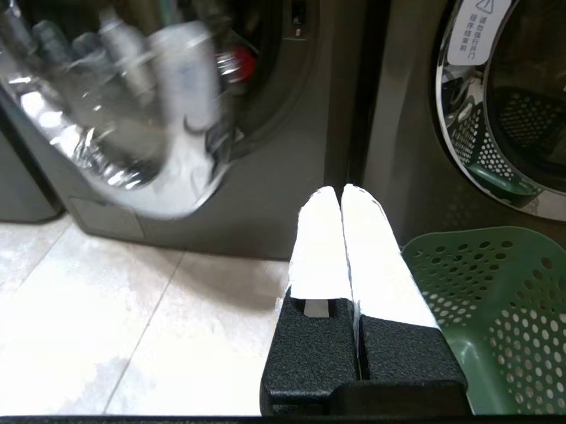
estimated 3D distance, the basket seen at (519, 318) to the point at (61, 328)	938 millimetres
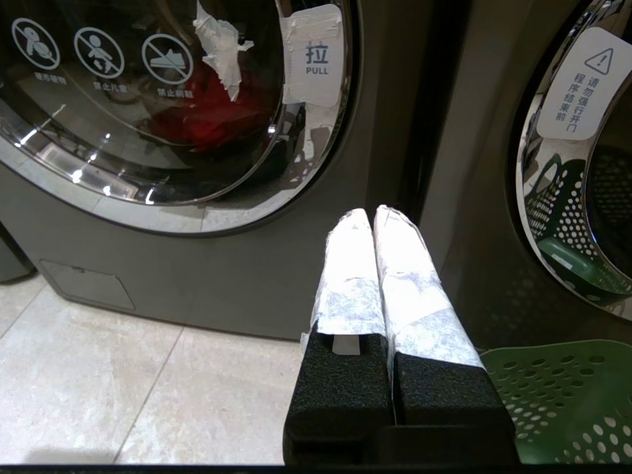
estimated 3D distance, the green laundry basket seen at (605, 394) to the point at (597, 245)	243 millimetres
